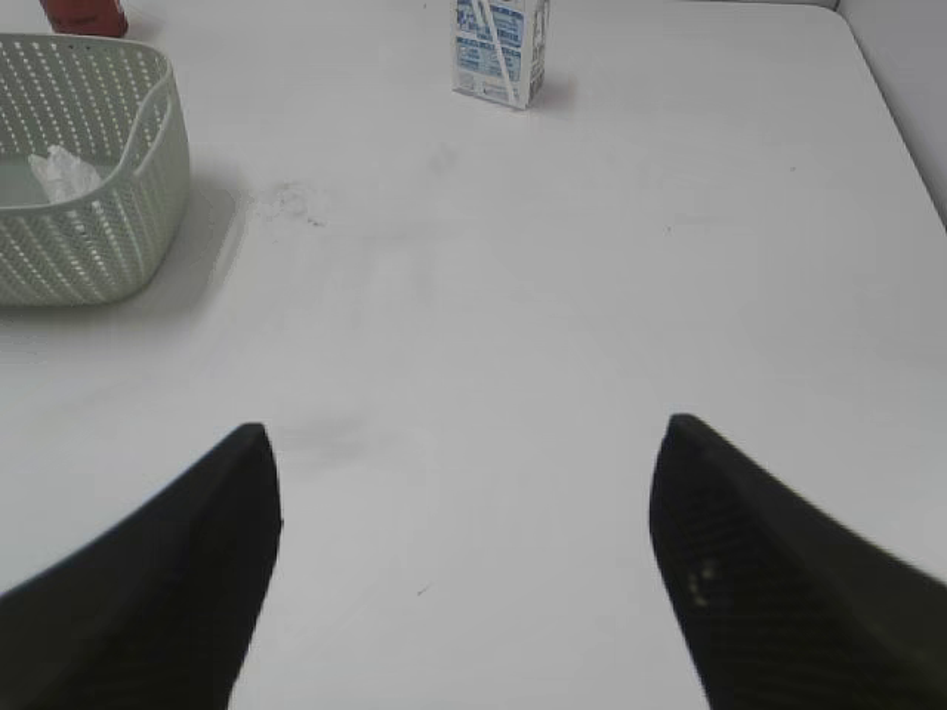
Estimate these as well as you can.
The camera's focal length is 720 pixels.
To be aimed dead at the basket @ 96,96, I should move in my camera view up.
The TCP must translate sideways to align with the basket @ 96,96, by 21.7 cm to the left.
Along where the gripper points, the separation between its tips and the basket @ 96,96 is 36.4 cm.
